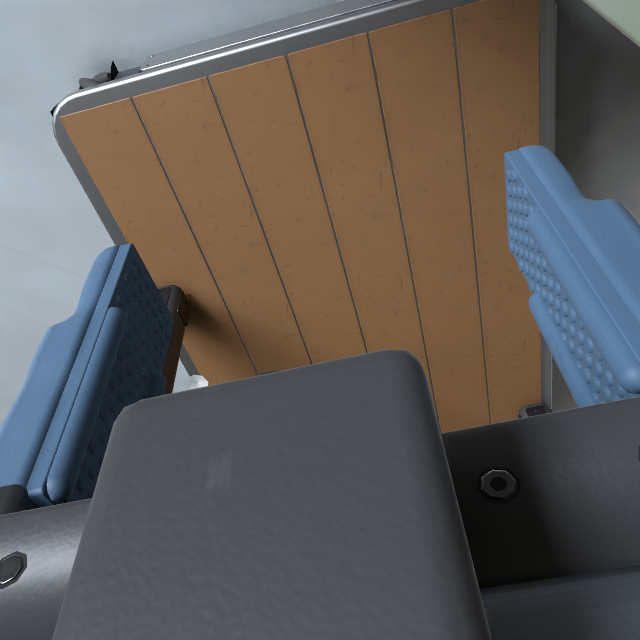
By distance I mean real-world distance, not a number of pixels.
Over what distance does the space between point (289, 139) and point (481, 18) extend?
9.59 inches

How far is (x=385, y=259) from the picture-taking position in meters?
0.820

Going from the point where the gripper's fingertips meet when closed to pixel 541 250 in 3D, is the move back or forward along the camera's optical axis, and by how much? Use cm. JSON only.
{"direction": "back", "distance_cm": 4.0}

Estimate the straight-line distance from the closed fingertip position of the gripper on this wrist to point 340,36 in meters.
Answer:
0.553

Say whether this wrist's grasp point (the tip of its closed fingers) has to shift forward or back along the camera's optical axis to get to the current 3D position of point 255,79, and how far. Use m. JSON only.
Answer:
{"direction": "forward", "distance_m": 0.499}

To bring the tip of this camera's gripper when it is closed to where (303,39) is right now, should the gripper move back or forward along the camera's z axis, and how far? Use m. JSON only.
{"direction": "forward", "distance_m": 0.476}

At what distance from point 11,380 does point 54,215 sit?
1.317ft

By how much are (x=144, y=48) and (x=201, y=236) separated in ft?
0.817

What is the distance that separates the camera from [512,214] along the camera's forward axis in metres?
0.147

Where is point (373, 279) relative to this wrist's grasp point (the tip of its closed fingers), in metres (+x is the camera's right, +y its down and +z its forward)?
(0.075, -0.037, 0.685)

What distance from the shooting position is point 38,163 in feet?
2.810

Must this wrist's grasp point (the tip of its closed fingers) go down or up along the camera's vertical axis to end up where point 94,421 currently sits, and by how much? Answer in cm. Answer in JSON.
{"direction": "down", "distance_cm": 3.9}

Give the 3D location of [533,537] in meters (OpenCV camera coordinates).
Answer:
(0.022, 0.023, 0.062)

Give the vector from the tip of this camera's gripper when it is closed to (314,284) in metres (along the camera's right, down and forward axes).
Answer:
(-0.009, -0.030, 0.686)

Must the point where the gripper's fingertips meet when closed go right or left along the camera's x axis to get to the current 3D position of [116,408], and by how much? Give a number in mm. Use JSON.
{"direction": "left", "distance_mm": 44}

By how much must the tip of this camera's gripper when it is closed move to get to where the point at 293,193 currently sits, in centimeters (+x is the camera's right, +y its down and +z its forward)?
(-3.4, -13.9, 59.2)

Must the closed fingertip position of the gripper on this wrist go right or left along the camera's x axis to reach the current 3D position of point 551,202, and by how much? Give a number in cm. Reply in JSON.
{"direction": "right", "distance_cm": 4.7}

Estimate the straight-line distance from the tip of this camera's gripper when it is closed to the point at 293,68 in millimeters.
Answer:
556

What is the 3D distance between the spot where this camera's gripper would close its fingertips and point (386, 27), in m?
0.557

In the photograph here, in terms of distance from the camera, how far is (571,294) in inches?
4.08
